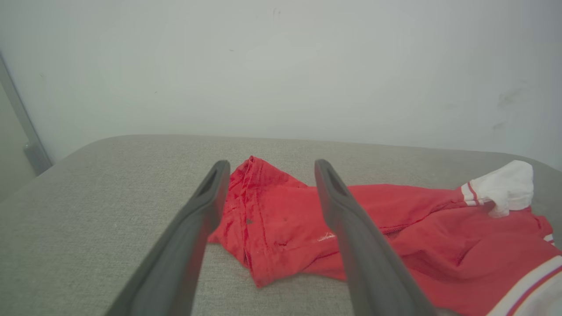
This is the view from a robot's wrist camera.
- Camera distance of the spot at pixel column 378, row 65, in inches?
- 22.3 in
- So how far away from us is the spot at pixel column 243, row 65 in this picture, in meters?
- 0.556 m
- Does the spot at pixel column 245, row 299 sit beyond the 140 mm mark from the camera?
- Yep
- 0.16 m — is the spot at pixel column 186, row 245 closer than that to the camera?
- Yep
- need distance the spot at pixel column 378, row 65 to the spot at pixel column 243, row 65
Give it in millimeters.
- 353 mm
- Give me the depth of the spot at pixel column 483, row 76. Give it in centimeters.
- 58.7 cm
